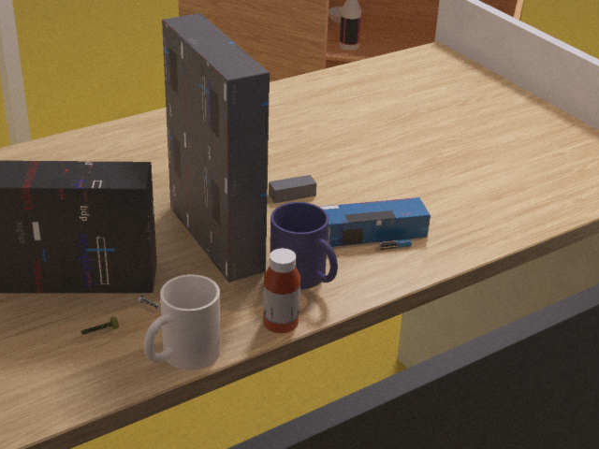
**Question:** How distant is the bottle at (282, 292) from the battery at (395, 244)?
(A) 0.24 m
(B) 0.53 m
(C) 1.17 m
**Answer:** A

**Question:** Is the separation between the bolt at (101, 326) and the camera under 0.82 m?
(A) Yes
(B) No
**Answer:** B

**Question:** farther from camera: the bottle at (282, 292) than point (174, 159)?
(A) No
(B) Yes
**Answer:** A

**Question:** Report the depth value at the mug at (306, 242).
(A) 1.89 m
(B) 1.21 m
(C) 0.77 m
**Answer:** B

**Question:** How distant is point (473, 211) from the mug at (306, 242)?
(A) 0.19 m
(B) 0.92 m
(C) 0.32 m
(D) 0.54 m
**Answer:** C

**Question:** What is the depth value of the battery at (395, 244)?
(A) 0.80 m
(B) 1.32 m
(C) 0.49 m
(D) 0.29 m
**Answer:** B

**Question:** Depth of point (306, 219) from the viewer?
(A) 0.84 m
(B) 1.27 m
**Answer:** B

